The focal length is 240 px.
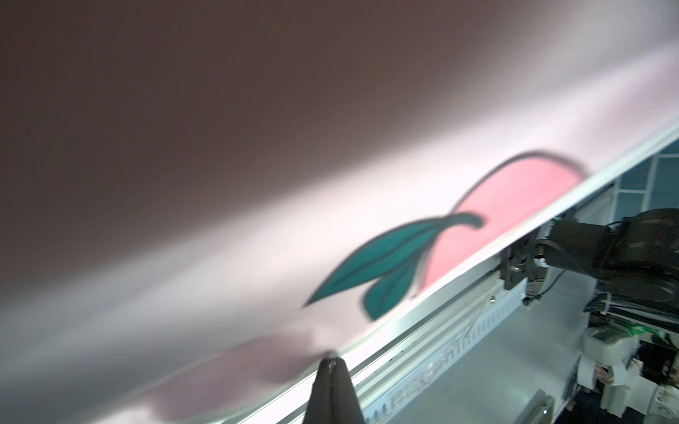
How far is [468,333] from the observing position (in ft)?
0.970

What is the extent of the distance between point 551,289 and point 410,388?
337mm

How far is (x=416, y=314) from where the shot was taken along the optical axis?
23.9 centimetres

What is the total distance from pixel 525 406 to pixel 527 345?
0.166 m

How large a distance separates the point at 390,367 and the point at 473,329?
0.139 m

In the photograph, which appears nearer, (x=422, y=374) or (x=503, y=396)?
(x=422, y=374)

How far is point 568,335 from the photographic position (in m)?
0.528

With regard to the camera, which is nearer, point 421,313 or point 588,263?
point 421,313

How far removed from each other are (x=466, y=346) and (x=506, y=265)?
110 mm

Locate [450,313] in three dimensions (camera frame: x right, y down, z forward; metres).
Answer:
(0.131, 0.099, 0.268)

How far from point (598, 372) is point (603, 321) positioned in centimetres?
11.4

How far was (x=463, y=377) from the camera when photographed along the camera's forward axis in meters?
0.311

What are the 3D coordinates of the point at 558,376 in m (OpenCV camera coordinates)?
(0.524, 0.342, 0.551)

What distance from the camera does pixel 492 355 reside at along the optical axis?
344 mm

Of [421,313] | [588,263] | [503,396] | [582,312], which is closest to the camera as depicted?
[421,313]

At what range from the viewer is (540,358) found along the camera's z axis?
456mm

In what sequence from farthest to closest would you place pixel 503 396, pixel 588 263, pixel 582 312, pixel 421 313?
pixel 582 312 > pixel 503 396 > pixel 588 263 > pixel 421 313

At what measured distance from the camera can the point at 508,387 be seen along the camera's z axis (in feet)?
1.322

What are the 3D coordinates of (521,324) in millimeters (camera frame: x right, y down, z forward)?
(299, 155, 377)

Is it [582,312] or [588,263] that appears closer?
[588,263]

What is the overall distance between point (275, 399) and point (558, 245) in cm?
38.5

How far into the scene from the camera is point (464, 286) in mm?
274

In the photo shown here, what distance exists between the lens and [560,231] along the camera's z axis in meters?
0.322
